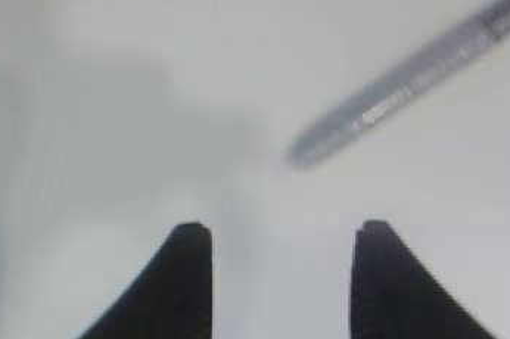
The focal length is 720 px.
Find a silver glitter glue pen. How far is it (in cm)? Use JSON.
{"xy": [428, 70], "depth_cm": 30.1}
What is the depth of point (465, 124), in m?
0.30
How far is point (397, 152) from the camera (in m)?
0.30
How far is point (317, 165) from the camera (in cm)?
30.0
